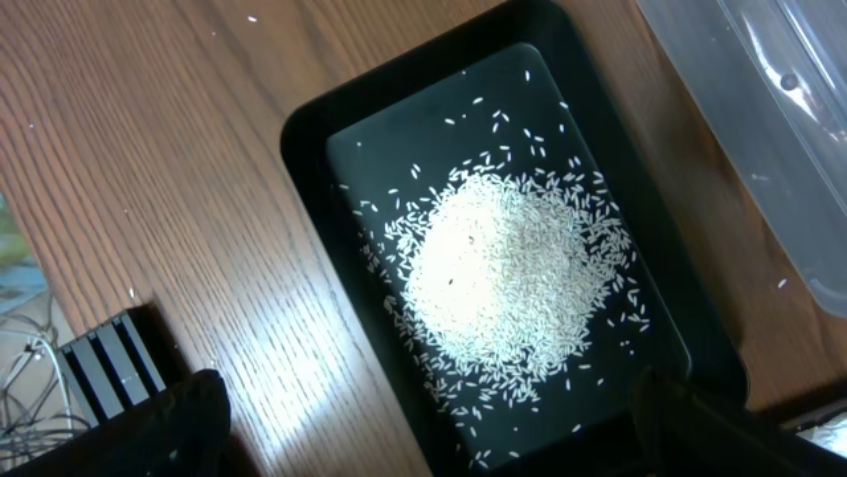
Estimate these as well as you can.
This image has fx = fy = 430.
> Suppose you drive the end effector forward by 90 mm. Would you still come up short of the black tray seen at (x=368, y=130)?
Yes
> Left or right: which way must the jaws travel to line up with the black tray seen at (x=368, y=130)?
Left
